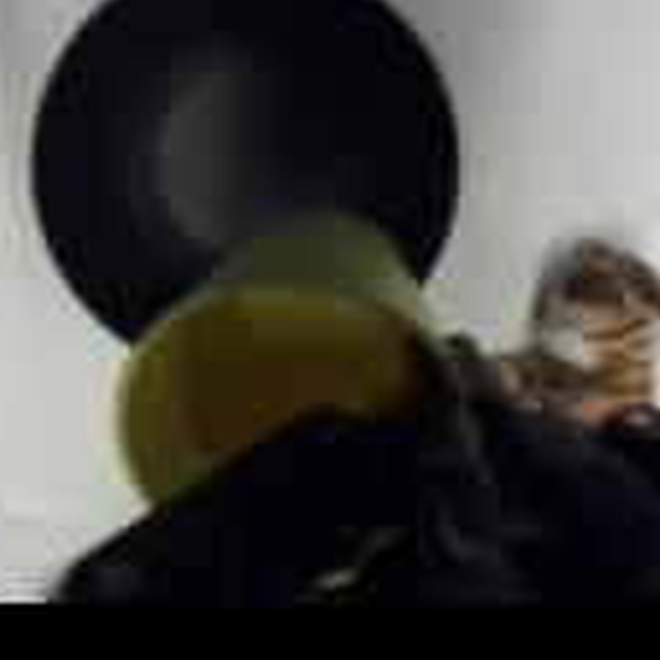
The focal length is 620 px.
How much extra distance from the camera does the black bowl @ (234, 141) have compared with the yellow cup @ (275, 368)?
Around 3.9 inches, I think.
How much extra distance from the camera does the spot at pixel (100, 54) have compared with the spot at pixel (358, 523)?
Around 4.9 inches, I think.
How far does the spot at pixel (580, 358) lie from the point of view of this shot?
About 12.3 inches.
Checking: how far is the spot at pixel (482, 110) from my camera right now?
Its depth is about 12.3 inches.
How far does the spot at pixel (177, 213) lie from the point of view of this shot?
It's roughly 12.3 inches from the lens.
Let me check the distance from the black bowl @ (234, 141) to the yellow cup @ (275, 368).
It comes to 5.8 inches.
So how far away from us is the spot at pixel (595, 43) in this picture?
It's roughly 12.1 inches from the lens.
